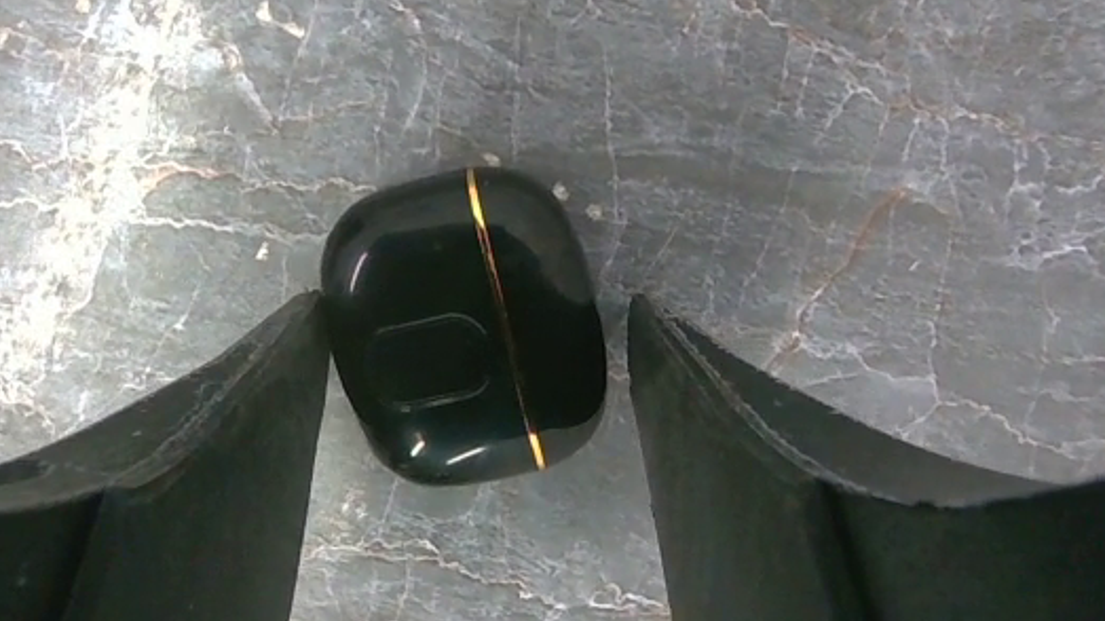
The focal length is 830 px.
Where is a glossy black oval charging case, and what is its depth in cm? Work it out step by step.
Pixel: (463, 324)
Edges: (430, 178), (498, 475)
Apparent size = sqrt((498 - 430)^2 + (475 - 178)^2) = 305 px
Physical size: about 5.1 cm
Distance from the camera = focal length * physical size / apparent size = 830 * 5.1 / 305 = 13.9 cm
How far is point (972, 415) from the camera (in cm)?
16.0
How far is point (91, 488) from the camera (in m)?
0.067
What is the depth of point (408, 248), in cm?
13.2
